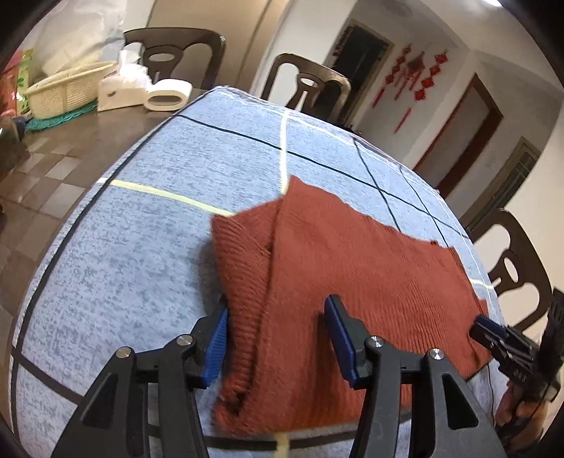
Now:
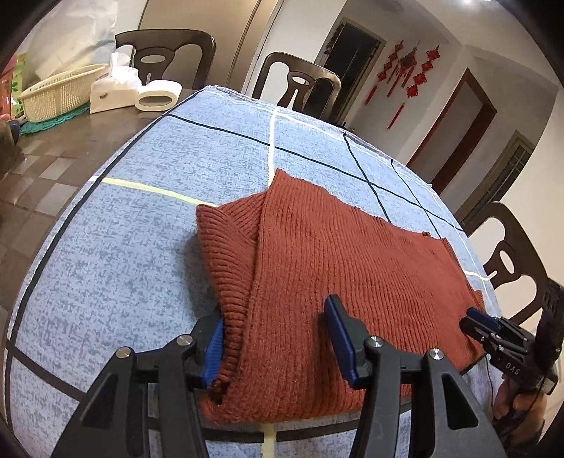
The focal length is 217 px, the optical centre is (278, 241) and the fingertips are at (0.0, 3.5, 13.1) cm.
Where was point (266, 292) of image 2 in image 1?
[281, 305]
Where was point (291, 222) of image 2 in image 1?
[305, 231]
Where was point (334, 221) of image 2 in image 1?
[347, 230]
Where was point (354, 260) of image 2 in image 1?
[366, 271]
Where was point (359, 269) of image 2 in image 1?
[371, 280]
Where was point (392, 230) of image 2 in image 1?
[402, 240]
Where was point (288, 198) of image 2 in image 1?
[302, 207]
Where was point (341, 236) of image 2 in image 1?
[353, 246]
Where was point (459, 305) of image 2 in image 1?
[465, 314]
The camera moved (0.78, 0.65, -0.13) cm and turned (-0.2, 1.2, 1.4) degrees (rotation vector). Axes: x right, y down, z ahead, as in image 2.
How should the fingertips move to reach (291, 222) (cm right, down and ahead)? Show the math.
Same point in image 1: (305, 231)
Lens distortion: small
Without the rotation = (305, 231) rotated by (0.2, -1.2, -1.4) degrees = (300, 230)
Shift in x = 300 - 291 = 9 px, too small to triangulate
Depth ~ 16.6 cm
Right of the camera = (x - centre x) * depth / focal length = (291 - 278) * 16.6 / 217 = 1.0 cm
Down from the camera = (y - centre y) * depth / focal length = (222 - 241) * 16.6 / 217 = -1.5 cm
From the fingertips = (right, down, depth) - fingertips = (1.0, -1.5, 16.6) - (0.0, 3.5, 13.1) = (1.0, -5.0, 3.5) cm
Between the fingers? no
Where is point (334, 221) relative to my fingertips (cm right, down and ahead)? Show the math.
Same point in image 1: (347, 230)
Lens distortion: small
Without the rotation = (347, 230) rotated by (0.2, -1.2, -1.4) degrees = (342, 228)
Shift in x = 342 - 334 = 8 px, too small to triangulate
Depth ~ 19.2 cm
Right of the camera ~ 5.1 cm
Down from the camera ~ -1.9 cm
From the fingertips = (right, down, depth) - fingertips = (5.1, -1.9, 19.2) - (0.0, 3.5, 13.1) = (5.1, -5.4, 6.1) cm
Between the fingers? no
